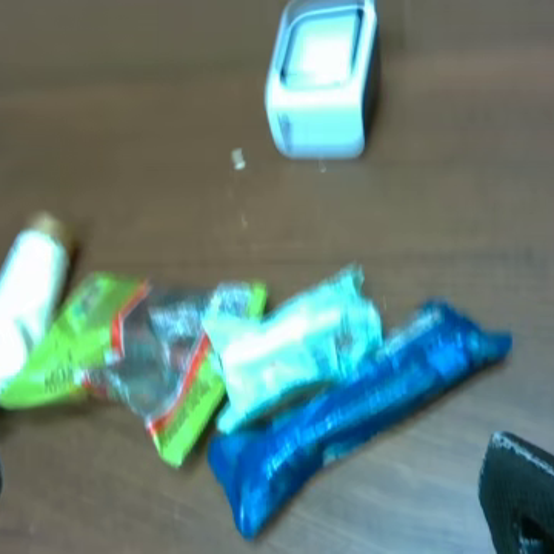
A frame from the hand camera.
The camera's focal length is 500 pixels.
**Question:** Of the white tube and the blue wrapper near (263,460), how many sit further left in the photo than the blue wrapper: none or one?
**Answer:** one

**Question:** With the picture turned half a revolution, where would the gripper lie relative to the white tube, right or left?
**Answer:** left

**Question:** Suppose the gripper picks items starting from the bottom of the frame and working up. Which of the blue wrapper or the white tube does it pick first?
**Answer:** the blue wrapper

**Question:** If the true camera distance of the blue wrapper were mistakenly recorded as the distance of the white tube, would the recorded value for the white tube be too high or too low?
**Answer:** too low

